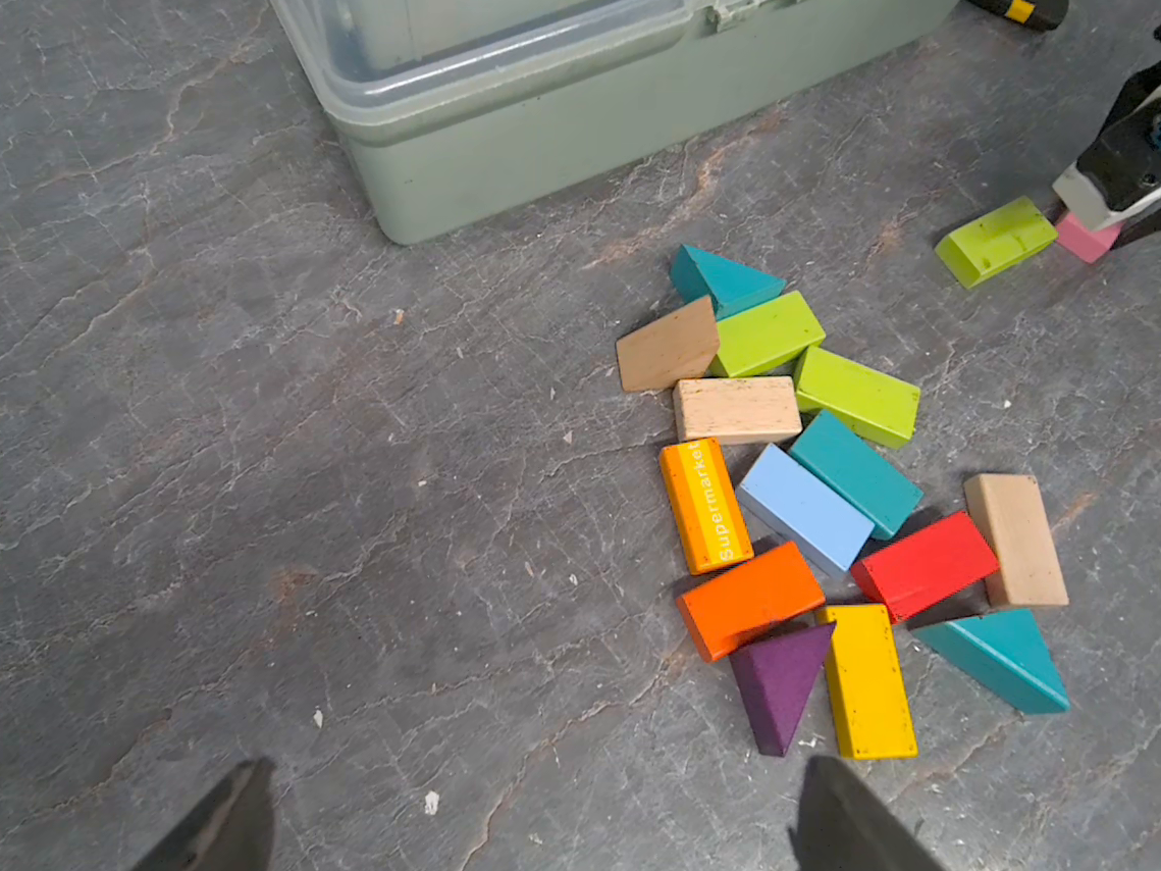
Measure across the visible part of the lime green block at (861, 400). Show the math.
Actual span ~ 6.3 cm
Endpoints: (795, 375), (916, 422)
Span in pixels = sqrt((916 - 795)**2 + (422 - 375)**2) = 130 px
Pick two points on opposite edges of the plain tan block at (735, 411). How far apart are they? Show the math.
Actual span ~ 6.2 cm
Endpoints: (676, 413), (797, 409)
Span in pixels = sqrt((797 - 676)**2 + (413 - 409)**2) = 121 px
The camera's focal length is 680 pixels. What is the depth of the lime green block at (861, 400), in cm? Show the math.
Depth = focal length * actual span / span in pixels = 680 * 6.3 / 130 = 33.0 cm
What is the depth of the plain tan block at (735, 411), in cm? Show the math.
Depth = focal length * actual span / span in pixels = 680 * 6.2 / 121 = 34.8 cm
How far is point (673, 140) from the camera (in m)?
0.410
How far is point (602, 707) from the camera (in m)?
0.304
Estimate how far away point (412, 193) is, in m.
0.337
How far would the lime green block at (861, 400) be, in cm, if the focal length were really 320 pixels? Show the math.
Depth = focal length * actual span / span in pixels = 320 * 6.3 / 130 = 15.5 cm
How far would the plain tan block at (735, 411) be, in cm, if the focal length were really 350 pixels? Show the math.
Depth = focal length * actual span / span in pixels = 350 * 6.2 / 121 = 17.9 cm
